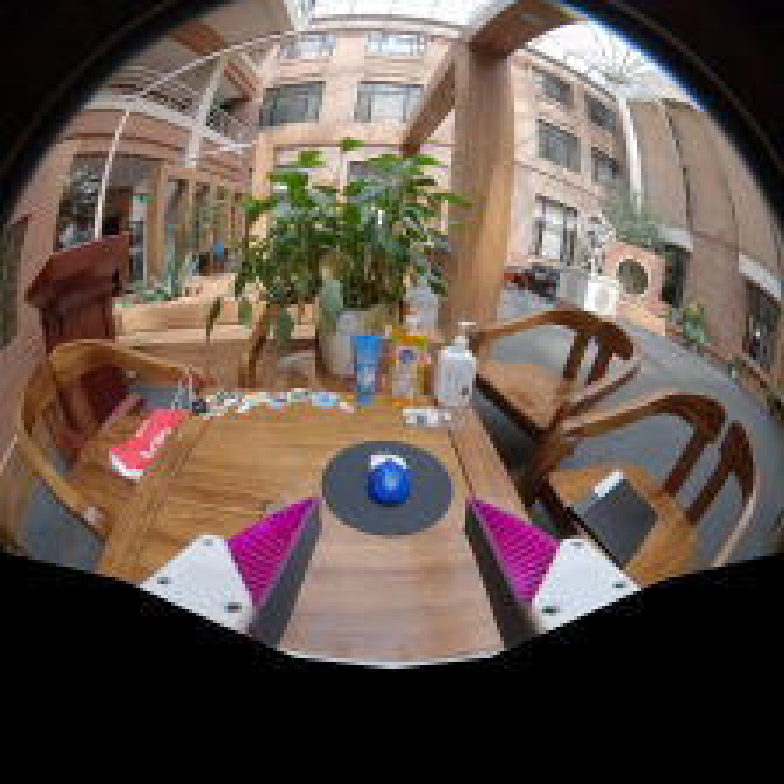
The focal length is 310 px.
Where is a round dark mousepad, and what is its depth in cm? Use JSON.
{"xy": [344, 484], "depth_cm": 47.2}
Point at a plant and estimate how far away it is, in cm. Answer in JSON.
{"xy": [316, 264], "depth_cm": 93.8}
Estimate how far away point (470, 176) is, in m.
1.409
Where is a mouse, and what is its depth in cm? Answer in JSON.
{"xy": [386, 481], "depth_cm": 43.7}
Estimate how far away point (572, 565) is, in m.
0.080
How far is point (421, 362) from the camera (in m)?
0.651
